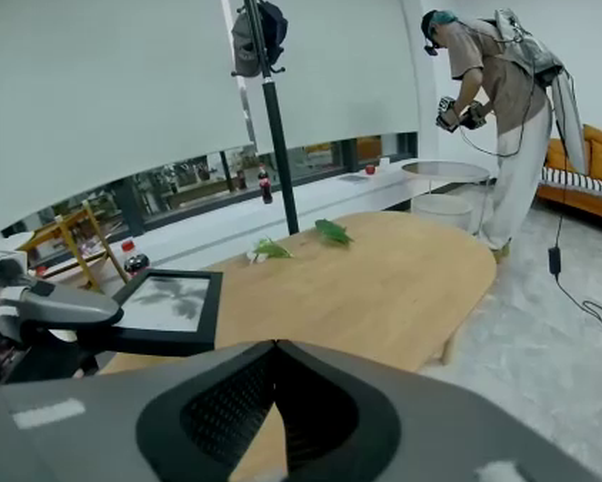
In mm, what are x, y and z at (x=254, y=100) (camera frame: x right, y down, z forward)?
(-272, -862, 1155)

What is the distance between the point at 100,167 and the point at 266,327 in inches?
49.96

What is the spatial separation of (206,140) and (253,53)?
0.586 m

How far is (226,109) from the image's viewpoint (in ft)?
3.605

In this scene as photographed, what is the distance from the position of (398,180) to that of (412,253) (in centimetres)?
141.1

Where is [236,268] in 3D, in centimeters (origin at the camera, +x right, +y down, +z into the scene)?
(-16.7, 7.3, 53.9)

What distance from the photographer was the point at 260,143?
4.155 ft

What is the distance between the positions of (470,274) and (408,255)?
0.462ft

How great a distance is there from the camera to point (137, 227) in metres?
1.112

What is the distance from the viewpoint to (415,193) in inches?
73.53

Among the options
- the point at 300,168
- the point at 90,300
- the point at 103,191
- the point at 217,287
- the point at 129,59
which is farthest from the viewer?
the point at 300,168

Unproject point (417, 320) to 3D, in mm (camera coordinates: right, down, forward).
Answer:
(189, 128, 320)

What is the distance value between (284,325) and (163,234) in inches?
41.93

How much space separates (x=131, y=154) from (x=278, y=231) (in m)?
0.965

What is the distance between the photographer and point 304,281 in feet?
1.501

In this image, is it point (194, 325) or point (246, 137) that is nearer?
point (194, 325)

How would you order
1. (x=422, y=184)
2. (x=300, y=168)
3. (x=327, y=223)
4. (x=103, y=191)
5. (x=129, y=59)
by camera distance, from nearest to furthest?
(x=327, y=223), (x=129, y=59), (x=103, y=191), (x=300, y=168), (x=422, y=184)

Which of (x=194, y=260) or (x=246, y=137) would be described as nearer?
(x=194, y=260)

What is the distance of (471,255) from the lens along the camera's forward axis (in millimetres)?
439

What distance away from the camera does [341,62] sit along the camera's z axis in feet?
4.287

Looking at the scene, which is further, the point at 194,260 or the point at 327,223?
the point at 194,260

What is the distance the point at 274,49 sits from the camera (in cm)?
65.2

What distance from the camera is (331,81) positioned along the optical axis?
132.9cm
